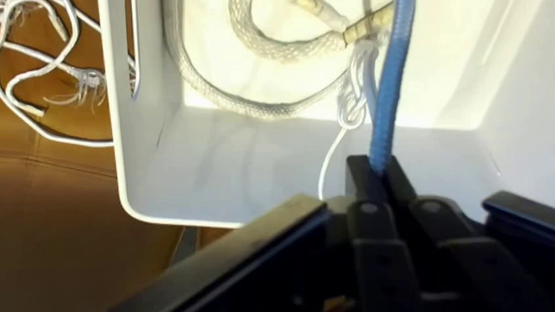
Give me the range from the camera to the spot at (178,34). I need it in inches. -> 18.6 in
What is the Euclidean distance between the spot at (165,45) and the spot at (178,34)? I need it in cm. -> 1.7 cm
